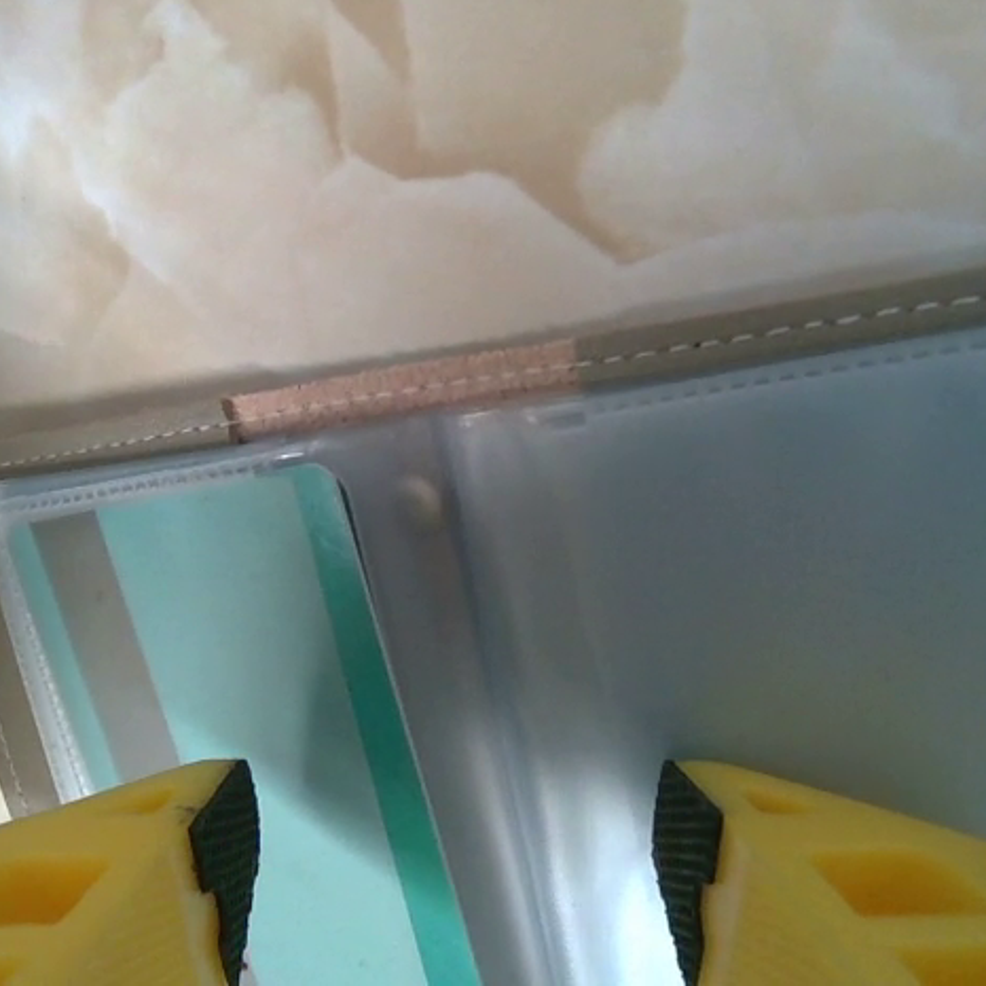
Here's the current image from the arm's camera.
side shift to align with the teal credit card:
3.4 centimeters to the left
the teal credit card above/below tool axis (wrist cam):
0.9 centimeters up
